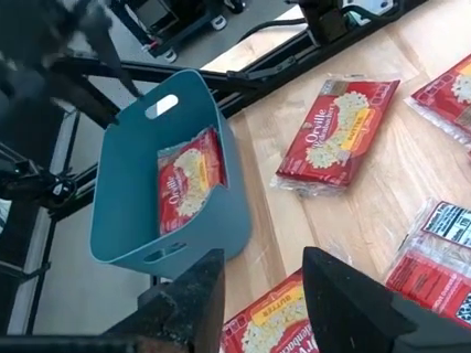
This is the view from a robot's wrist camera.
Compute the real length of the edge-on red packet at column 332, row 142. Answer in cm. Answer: I make the edge-on red packet at column 332, row 142 about 16.8 centimetres.
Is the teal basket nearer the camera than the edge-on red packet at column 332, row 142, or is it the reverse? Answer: The edge-on red packet.
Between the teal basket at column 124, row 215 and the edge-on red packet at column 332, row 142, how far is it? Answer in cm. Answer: Best guess: 29.7 centimetres.
